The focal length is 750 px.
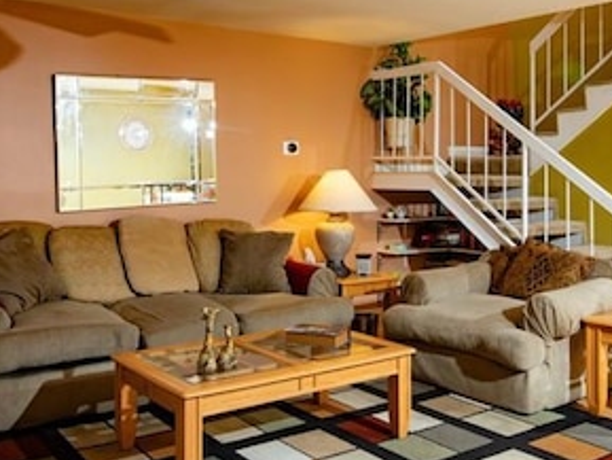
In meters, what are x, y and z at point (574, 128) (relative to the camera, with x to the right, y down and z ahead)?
(2.16, -0.83, 6.09)

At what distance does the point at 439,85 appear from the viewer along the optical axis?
619 centimetres

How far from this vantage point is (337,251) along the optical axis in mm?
5580

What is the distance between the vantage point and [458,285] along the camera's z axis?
480cm

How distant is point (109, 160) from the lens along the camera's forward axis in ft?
16.7

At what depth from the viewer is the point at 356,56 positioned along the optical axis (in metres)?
6.47

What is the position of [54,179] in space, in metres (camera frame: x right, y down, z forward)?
(-1.68, -0.34, 4.88)

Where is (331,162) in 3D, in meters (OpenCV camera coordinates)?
(0.21, -0.59, 6.35)

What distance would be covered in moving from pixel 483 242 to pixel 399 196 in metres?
1.20

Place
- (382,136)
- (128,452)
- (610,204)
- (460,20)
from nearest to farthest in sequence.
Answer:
(128,452)
(610,204)
(460,20)
(382,136)

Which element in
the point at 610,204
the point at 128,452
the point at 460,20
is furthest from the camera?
the point at 460,20

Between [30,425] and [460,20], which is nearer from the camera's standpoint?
[30,425]

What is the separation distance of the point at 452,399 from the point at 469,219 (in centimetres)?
174

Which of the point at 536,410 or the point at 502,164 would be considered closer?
the point at 536,410

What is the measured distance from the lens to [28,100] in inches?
187

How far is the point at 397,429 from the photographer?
3691 mm

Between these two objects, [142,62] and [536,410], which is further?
[142,62]

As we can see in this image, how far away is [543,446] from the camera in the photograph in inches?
142

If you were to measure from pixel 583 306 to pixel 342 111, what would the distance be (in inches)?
116

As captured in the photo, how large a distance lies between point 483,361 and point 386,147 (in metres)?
2.74

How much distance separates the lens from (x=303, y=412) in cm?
406

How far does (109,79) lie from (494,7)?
8.88 ft

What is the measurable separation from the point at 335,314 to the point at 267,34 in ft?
7.97
